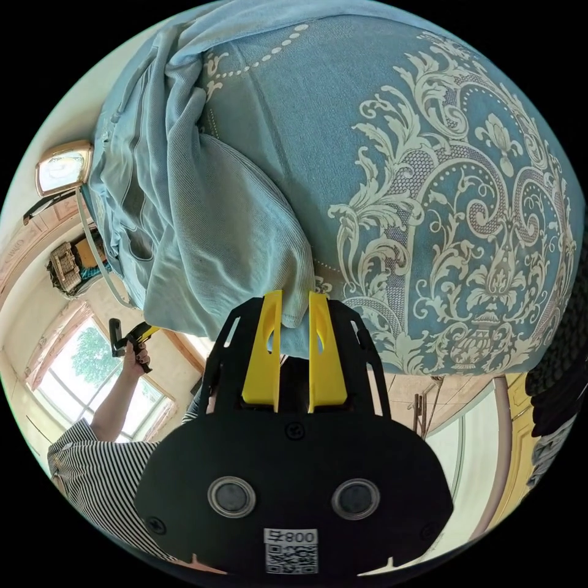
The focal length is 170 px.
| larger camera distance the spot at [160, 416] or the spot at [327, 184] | spot at [160, 416] |
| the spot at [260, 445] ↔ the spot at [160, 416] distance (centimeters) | 461.8 |
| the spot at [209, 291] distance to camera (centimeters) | 28.9 |
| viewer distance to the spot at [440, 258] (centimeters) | 13.6 |
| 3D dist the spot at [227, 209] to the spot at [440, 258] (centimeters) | 25.8 |
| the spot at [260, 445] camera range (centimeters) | 4.0 |
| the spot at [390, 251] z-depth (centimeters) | 16.0 |
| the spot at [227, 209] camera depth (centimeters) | 19.8 |
